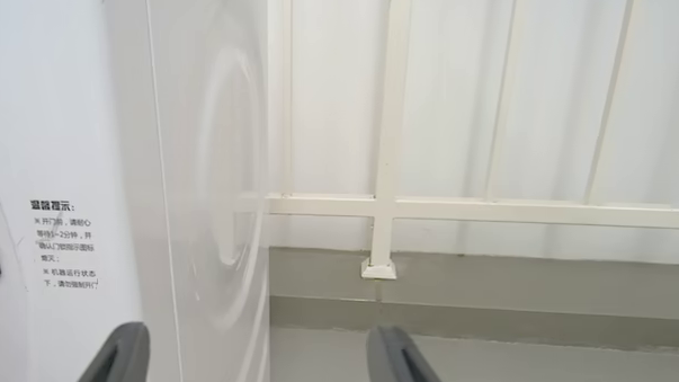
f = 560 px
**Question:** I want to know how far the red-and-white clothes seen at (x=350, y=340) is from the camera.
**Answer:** I'd need a view that shows the red-and-white clothes, and this one doesn't.

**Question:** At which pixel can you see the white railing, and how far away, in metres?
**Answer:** (x=398, y=69), 1.2 m

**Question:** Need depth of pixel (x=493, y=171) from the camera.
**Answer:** The camera is 1.3 m from pixel (x=493, y=171).

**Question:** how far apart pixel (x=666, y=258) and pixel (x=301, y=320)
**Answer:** I'd say 0.9 m.

